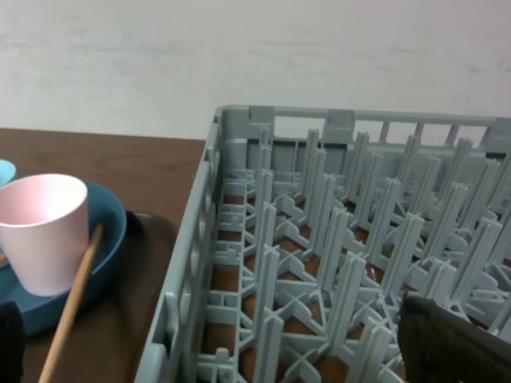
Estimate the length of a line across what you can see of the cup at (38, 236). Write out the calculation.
Actual span ≈ 6.7 cm
Edges: (6, 253), (87, 211)
Apparent span = sqrt((87 - 6)^2 + (253 - 211)^2) = 91 px
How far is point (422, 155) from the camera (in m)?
0.43
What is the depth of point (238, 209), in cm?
42.1
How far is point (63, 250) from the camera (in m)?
0.29
